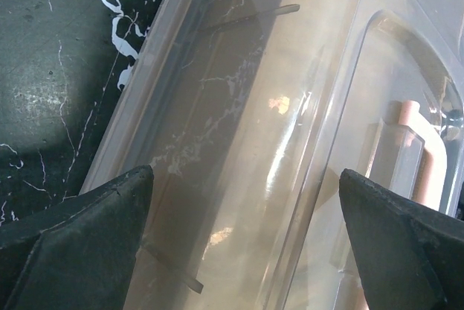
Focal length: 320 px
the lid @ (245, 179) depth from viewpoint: 128 millimetres
